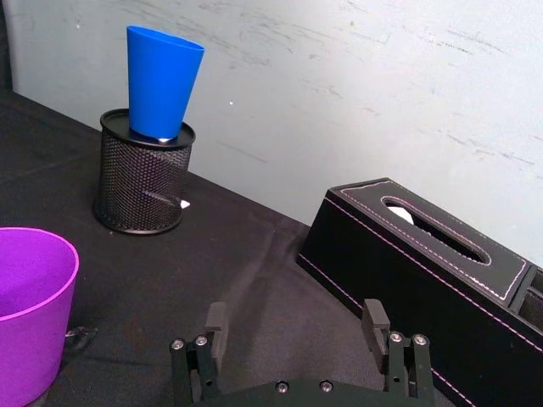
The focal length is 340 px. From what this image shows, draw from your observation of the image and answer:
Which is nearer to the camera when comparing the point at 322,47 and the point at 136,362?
the point at 136,362

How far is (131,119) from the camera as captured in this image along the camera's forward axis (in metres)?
0.297

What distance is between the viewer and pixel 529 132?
54.3 centimetres

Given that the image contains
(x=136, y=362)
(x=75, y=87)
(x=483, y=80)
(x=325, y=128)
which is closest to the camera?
(x=136, y=362)

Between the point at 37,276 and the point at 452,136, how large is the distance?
0.622m

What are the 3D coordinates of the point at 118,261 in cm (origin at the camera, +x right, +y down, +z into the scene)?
(-13.3, 5.0, 28.9)

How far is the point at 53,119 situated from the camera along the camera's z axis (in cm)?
48.0

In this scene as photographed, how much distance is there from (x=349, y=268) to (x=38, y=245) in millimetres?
250

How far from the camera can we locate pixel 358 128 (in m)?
0.633

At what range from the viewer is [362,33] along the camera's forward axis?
0.571m

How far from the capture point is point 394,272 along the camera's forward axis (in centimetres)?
28.9

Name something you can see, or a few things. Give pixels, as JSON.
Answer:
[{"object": "purple cup", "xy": [25, 306]}]

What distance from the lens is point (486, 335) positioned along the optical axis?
0.805 ft

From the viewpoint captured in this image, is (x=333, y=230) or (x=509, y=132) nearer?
(x=333, y=230)

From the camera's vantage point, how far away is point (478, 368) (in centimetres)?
25.4

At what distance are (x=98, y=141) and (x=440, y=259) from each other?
1.472ft

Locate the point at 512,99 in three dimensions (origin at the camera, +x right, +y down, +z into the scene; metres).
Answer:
(0.389, -0.169, 0.534)

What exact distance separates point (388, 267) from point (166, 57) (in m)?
0.253
